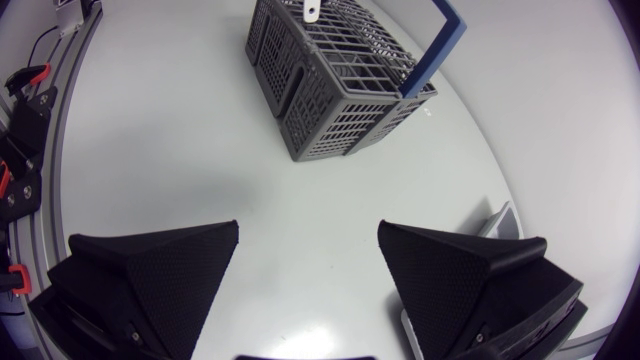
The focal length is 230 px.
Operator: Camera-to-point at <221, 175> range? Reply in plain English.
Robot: Roughly 21.7 centimeters from the viewpoint.
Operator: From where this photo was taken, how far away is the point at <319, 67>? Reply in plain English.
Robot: It's about 16.7 centimeters away.
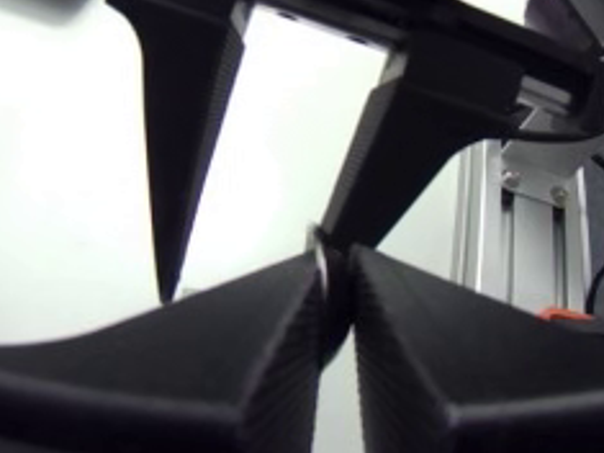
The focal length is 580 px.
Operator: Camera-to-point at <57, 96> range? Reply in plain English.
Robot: Roughly 36.1 centimeters from the viewpoint.
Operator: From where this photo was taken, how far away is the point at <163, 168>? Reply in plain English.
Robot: It's about 13.9 centimeters away.
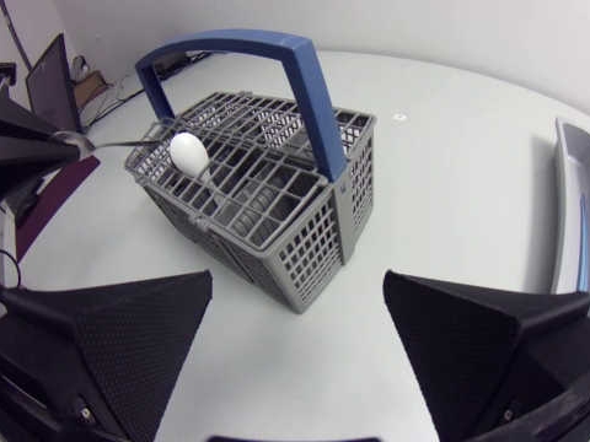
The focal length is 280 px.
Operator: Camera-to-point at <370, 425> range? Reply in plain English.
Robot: Roughly 17.3 centimeters from the viewpoint.
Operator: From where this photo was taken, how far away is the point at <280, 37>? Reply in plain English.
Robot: It's about 11.8 centimeters away.
